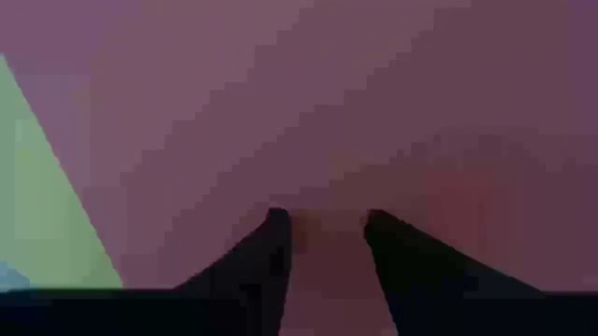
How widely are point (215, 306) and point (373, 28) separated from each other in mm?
98

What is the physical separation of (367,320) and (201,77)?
103 millimetres

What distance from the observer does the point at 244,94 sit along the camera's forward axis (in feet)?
0.336

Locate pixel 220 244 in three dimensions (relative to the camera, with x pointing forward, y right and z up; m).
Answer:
(0.107, -0.029, -0.026)

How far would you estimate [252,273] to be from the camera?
62mm

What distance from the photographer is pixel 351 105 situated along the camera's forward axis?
0.102 m

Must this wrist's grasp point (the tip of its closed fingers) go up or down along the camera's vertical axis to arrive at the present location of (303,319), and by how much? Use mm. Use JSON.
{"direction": "down", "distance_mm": 35}

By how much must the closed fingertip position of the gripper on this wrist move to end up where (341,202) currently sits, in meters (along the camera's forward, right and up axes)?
(-0.004, 0.004, 0.008)

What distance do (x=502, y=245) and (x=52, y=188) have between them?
16.0 cm

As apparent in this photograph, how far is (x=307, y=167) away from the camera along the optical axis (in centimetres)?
10.5

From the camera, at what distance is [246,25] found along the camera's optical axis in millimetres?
102

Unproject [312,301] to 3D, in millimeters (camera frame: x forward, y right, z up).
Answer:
(108, 4, -47)

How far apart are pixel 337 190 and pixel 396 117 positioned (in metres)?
0.032

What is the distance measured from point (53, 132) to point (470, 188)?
14.7 cm

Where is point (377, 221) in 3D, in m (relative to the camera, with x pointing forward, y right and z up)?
(0.097, 0.025, -0.016)

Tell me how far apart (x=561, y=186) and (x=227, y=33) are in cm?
12.7

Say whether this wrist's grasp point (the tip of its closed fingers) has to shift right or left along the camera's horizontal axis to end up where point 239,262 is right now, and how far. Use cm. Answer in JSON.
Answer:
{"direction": "left", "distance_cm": 2.4}

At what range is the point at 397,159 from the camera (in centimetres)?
10.4

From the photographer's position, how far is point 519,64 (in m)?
0.101

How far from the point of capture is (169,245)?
107 mm

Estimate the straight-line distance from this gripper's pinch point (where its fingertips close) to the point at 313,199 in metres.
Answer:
0.012

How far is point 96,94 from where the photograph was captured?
10.4 centimetres
